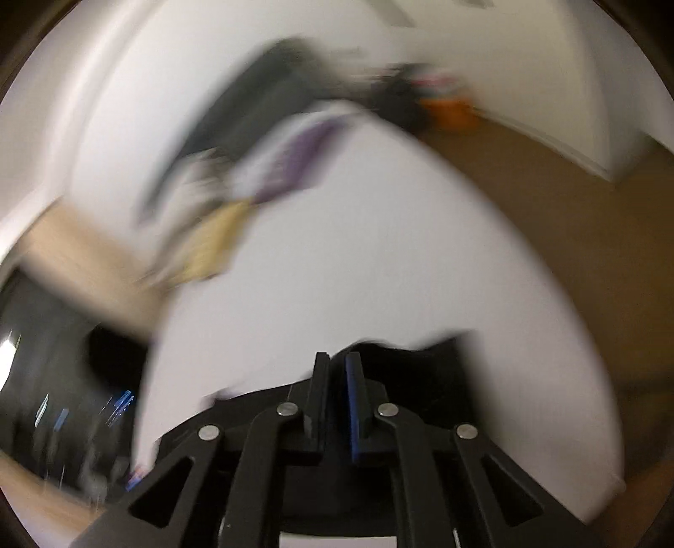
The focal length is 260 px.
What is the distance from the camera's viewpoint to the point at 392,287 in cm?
35.6

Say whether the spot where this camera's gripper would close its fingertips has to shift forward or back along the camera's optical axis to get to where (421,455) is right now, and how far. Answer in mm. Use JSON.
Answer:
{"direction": "back", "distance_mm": 71}

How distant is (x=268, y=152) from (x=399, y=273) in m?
1.552

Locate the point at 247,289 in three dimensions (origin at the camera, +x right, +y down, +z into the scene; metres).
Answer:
(-0.251, -0.005, 0.682)

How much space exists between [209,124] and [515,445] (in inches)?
86.72

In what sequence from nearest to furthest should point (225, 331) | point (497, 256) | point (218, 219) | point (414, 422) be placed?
point (414, 422) → point (497, 256) → point (225, 331) → point (218, 219)

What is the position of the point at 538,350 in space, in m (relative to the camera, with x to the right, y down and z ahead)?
(0.190, 0.056, 0.188)

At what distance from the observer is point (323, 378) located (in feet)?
0.327

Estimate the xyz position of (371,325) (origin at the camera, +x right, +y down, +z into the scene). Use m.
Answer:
(0.044, 0.046, 0.343)

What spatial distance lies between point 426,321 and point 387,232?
0.195 m

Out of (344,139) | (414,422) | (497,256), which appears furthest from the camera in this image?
(344,139)

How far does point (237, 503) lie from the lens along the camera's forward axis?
4.2 centimetres

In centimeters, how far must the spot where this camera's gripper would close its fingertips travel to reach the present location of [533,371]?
19.1

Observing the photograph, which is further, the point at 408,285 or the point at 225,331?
the point at 225,331

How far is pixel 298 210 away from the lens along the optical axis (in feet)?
2.435

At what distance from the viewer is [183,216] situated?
1.372 m

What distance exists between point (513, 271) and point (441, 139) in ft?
5.073

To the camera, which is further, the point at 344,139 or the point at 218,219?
the point at 218,219

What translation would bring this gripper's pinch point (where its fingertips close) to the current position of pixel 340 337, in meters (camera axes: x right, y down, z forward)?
(0.001, 0.030, 0.240)

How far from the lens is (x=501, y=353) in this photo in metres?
0.214

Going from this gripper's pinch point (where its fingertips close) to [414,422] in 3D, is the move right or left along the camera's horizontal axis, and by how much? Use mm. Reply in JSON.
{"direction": "right", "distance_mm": 23}

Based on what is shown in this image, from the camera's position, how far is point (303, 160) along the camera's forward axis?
833 millimetres

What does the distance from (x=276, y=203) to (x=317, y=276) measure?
0.567 meters

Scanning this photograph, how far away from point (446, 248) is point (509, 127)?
1.459 meters

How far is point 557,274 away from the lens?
63.0 cm

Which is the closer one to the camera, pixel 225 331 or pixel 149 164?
pixel 225 331

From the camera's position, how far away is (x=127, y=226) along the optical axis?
6.441 feet
